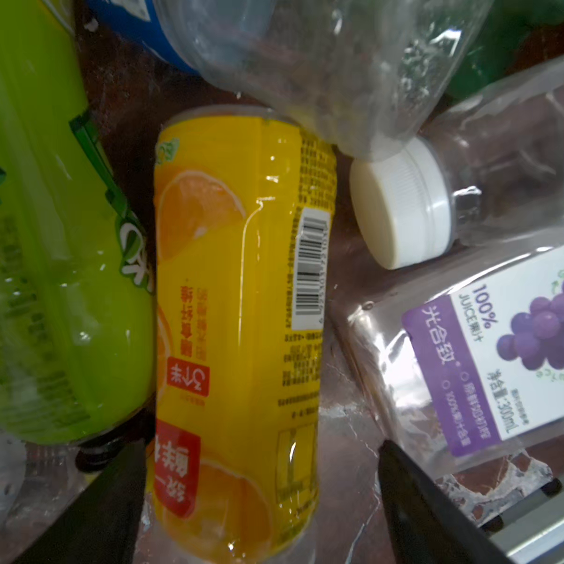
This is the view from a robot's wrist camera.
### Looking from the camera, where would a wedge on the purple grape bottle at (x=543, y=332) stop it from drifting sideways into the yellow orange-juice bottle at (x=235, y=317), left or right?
Left.

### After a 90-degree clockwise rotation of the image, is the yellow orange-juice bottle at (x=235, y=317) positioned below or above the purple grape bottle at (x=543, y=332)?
Above.

